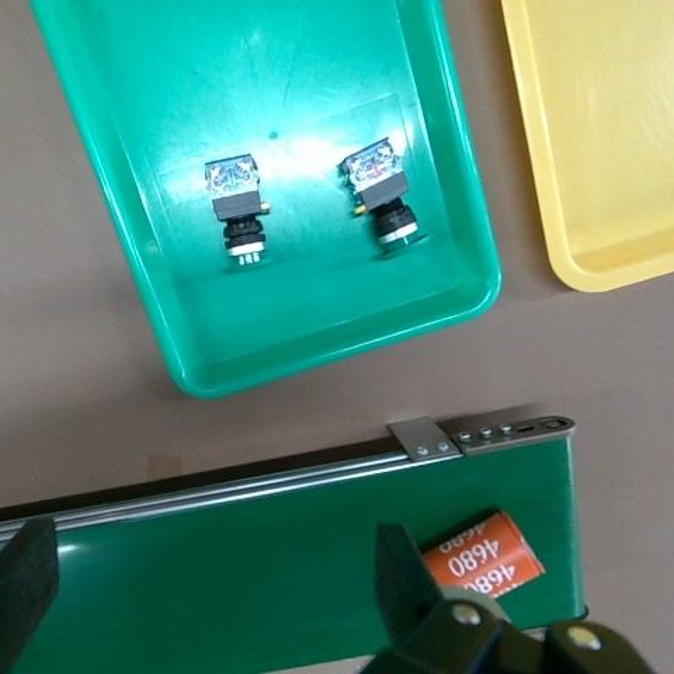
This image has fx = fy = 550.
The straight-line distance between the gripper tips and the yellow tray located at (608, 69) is 41.4 cm.
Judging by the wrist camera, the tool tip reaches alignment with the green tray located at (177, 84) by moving up.
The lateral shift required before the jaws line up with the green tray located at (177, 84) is 4.4 cm to the left.
